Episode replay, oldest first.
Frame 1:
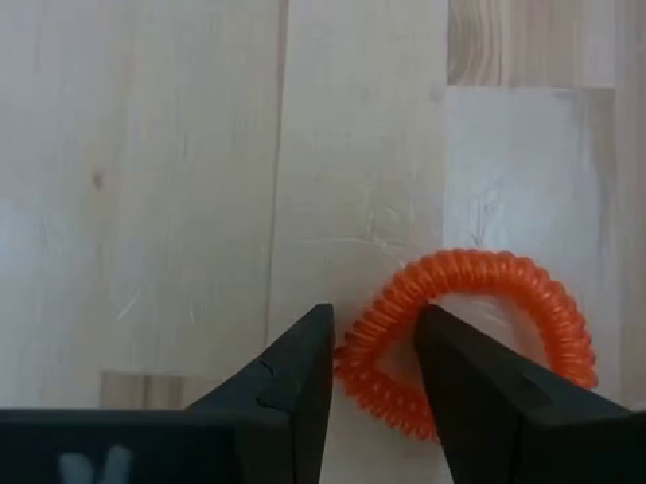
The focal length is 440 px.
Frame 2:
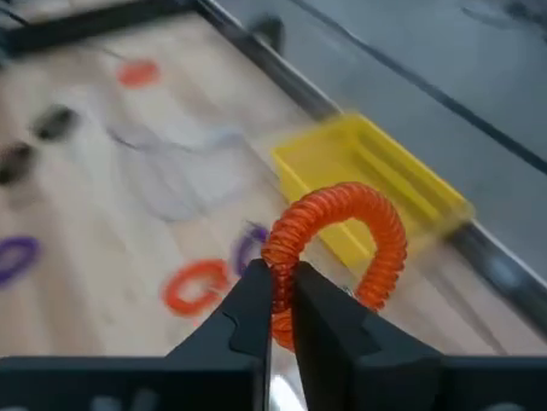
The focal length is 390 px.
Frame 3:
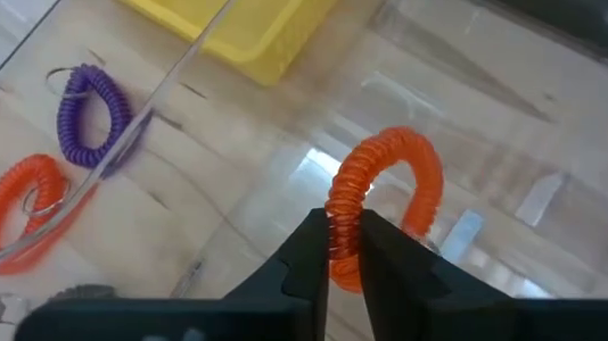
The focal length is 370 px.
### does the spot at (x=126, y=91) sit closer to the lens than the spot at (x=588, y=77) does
no

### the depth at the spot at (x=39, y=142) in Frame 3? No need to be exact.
I'd estimate 0.20 meters.

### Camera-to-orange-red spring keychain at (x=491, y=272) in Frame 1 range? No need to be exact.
It's roughly 0.09 meters from the lens.

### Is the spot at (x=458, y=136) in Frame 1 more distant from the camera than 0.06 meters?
yes

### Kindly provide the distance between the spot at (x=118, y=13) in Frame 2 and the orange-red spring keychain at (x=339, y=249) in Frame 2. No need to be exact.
That's roughly 0.53 meters.

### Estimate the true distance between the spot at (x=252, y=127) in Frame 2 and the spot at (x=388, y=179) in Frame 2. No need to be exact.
Around 0.17 meters.

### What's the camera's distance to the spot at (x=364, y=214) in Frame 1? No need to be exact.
I'd say 0.10 meters.

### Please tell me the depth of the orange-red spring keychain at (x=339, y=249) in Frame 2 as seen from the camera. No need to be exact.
0.35 meters.

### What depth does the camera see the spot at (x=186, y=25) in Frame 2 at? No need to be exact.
The depth is 0.63 meters.

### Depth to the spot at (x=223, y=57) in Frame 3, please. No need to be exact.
0.14 meters.

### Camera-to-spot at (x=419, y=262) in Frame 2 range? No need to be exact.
0.37 meters.

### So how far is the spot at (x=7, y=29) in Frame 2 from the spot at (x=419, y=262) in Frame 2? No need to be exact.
Just about 0.65 meters.

